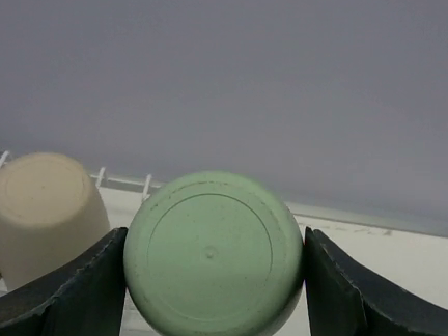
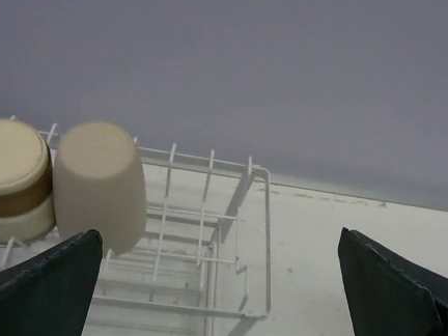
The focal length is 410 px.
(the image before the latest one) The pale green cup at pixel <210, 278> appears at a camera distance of 11.4 centimeters.
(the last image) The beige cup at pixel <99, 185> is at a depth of 27.9 centimeters.
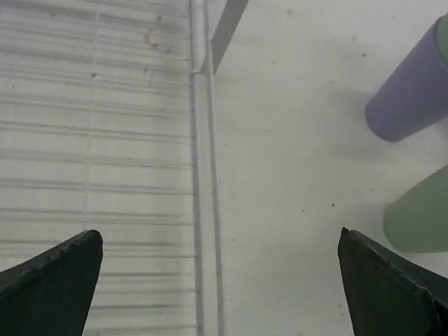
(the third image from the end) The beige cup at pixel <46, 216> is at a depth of 21.5 centimeters.
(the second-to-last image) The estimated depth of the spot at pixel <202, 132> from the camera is 68.3 centimeters.
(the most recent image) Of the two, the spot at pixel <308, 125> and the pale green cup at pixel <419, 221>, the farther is the spot at pixel <308, 125>.
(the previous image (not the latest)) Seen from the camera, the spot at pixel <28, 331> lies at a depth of 9.7 centimeters.
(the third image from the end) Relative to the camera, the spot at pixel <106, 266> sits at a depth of 11.0 centimeters.
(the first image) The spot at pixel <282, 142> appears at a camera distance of 58.6 centimeters.
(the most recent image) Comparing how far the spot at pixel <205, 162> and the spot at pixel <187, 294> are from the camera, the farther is the spot at pixel <205, 162>.
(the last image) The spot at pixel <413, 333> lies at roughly 8.7 centimeters from the camera.
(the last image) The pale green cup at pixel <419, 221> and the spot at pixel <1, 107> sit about 38.8 centimeters from each other.
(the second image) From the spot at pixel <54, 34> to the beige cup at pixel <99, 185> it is 35.5 centimeters.
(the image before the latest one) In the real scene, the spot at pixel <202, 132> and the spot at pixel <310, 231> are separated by 24.6 centimeters, point to point.
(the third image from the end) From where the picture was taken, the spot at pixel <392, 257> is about 64.0 centimeters away.
